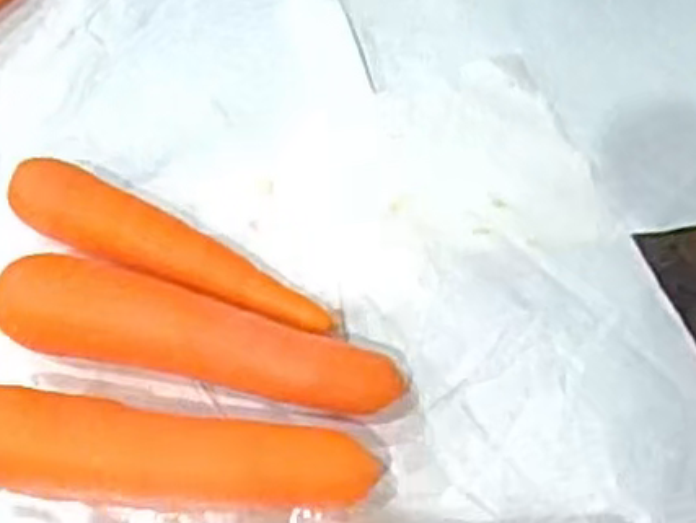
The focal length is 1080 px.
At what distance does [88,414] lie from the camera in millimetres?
438

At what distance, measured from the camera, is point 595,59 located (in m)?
0.557

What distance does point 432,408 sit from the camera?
1.548 ft

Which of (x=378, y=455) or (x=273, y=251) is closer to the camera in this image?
(x=378, y=455)

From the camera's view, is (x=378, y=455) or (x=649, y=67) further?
(x=649, y=67)

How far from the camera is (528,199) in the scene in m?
0.518

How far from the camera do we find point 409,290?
19.52 inches

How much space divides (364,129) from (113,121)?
4.89 inches

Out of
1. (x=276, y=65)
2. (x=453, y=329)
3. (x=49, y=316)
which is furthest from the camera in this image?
(x=276, y=65)

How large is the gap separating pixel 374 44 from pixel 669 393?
224 mm

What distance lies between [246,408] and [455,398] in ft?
0.300

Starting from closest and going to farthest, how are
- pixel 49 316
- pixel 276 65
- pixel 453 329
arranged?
pixel 49 316
pixel 453 329
pixel 276 65

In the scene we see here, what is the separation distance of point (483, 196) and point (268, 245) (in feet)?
0.342

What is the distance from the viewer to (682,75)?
1.823 ft

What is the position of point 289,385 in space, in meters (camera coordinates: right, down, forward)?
(-0.024, 0.052, 0.450)

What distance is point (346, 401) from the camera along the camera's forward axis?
1.482ft

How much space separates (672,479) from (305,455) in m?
0.156

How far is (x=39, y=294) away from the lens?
0.446m

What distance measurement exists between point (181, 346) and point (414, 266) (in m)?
0.119

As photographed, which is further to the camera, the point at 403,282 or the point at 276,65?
the point at 276,65

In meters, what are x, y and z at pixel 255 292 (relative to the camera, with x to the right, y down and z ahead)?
(-0.041, 0.014, 0.473)

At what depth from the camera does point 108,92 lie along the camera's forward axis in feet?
1.785

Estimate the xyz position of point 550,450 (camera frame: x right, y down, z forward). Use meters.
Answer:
(0.086, 0.081, 0.463)
